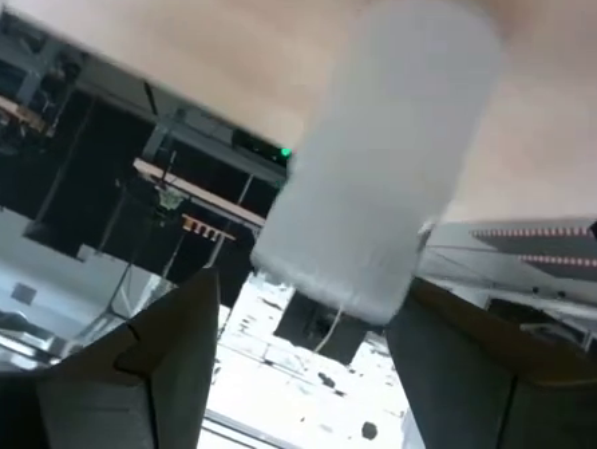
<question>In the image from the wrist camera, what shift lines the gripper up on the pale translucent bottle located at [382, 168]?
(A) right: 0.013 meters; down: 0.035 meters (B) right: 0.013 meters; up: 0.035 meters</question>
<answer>B</answer>
